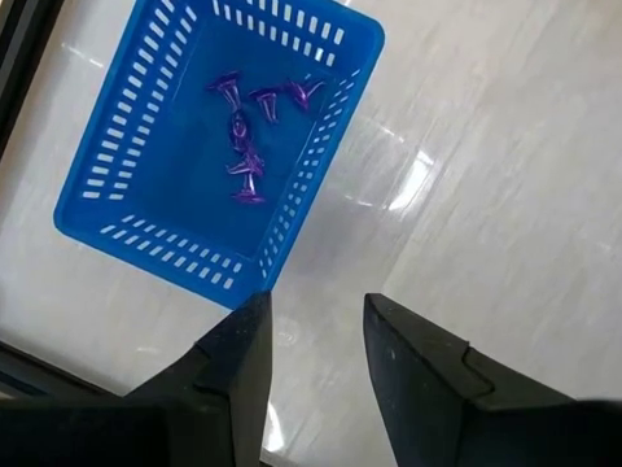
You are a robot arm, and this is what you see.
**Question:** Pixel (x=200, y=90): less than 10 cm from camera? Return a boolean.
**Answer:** False

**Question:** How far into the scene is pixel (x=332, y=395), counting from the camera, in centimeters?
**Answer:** 27.4 cm.

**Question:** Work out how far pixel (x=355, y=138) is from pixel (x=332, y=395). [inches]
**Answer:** 6.5 in.

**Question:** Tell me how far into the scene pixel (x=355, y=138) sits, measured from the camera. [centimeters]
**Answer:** 25.7 cm.

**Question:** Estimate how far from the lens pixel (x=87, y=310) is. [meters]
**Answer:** 0.260 m.

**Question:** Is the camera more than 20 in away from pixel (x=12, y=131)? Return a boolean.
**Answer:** False

